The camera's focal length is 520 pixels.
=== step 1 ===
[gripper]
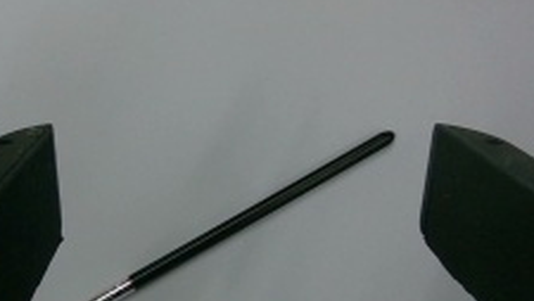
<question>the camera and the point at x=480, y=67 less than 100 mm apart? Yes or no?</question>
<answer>No.</answer>
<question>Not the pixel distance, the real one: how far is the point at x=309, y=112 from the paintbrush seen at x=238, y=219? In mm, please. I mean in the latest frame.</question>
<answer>Around 53 mm.</answer>
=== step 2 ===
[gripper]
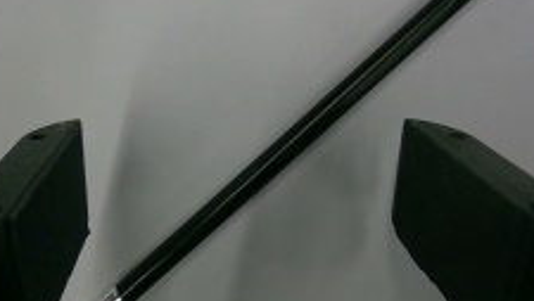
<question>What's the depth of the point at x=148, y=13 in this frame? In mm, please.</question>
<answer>Around 122 mm.</answer>
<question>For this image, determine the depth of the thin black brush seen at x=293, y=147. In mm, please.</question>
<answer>Around 123 mm.</answer>
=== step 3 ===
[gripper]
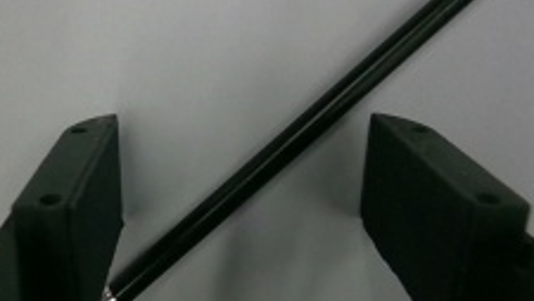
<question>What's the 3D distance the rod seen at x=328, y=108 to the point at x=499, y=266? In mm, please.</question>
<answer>Around 51 mm.</answer>
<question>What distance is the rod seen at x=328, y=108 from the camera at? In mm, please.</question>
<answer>Around 112 mm.</answer>
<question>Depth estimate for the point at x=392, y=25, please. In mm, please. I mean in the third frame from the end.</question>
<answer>Around 229 mm.</answer>
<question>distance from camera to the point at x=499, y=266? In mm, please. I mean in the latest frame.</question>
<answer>Around 71 mm.</answer>
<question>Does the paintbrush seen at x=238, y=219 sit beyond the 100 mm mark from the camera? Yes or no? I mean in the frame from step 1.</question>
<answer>Yes.</answer>
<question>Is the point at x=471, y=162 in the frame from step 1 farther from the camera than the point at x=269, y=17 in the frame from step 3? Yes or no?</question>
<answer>No.</answer>
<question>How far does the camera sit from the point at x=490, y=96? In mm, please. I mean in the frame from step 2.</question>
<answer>Around 125 mm.</answer>
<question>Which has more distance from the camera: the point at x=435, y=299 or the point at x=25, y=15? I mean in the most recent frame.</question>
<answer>The point at x=25, y=15.</answer>
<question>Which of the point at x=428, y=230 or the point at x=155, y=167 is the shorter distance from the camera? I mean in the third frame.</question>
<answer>The point at x=428, y=230.</answer>
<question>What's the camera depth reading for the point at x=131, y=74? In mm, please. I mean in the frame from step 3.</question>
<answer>Around 110 mm.</answer>
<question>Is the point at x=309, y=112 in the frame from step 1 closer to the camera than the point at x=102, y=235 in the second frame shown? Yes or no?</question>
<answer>No.</answer>
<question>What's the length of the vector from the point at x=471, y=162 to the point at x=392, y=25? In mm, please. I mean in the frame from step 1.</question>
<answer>Around 165 mm.</answer>
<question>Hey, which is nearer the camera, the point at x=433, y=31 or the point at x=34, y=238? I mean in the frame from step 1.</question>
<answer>The point at x=34, y=238.</answer>
